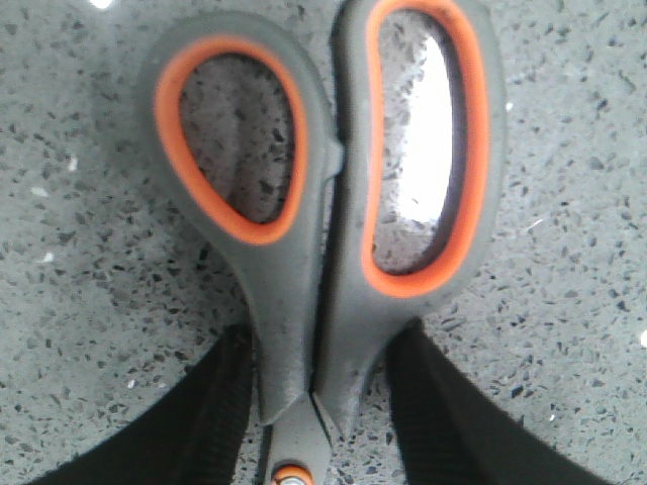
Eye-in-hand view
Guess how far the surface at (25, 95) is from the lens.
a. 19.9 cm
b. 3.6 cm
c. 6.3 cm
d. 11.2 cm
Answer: d. 11.2 cm
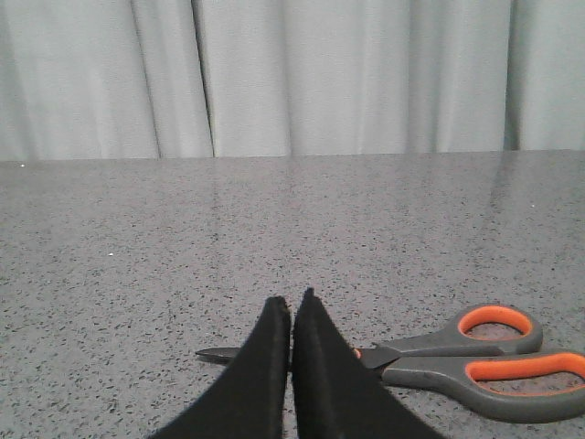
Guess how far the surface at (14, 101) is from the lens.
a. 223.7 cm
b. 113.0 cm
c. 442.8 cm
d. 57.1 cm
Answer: d. 57.1 cm
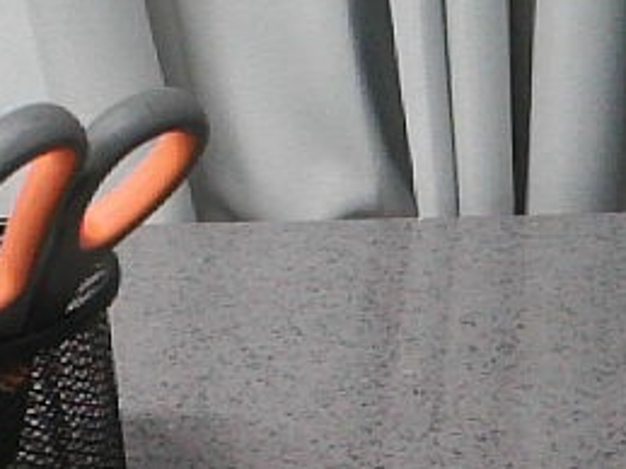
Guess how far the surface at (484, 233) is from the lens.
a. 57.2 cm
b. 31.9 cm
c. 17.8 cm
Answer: a. 57.2 cm
